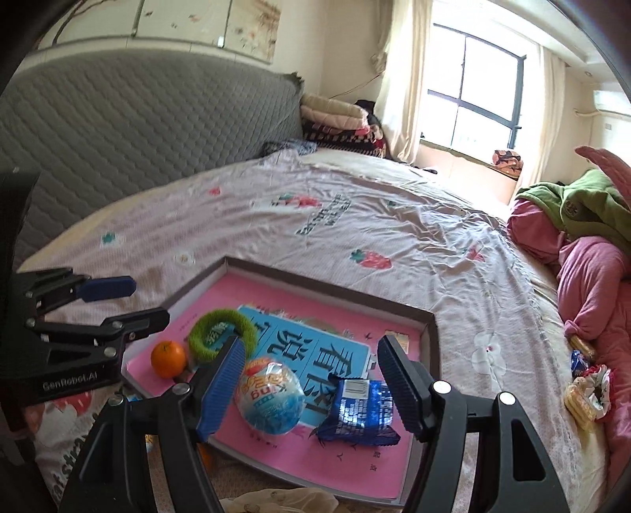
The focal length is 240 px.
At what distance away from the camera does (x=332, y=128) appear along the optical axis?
1604mm

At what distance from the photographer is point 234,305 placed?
11.79 inches

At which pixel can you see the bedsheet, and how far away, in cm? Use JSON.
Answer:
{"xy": [355, 220], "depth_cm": 54.1}

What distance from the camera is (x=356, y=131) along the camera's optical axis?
62.36 inches

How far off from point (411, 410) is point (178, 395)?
3.30 inches

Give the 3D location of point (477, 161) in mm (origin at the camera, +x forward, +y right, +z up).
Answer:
(2056, 1872, 1304)

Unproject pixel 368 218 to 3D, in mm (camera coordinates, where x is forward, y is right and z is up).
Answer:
(563, 135, 140)

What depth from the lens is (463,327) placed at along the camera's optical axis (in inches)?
11.75

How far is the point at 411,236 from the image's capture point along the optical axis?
51.6cm

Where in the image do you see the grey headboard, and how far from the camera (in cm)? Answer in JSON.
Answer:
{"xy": [138, 118], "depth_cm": 50.8}

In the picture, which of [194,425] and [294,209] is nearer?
[194,425]

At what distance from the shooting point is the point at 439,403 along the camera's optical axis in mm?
68

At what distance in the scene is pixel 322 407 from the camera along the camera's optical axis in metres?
0.198

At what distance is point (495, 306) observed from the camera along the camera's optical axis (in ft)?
1.110

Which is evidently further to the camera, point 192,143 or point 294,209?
point 192,143

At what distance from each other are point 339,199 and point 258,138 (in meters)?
0.851

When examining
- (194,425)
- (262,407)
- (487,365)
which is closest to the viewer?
(194,425)

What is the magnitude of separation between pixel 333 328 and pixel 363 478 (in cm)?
17.5

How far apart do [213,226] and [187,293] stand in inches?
8.50
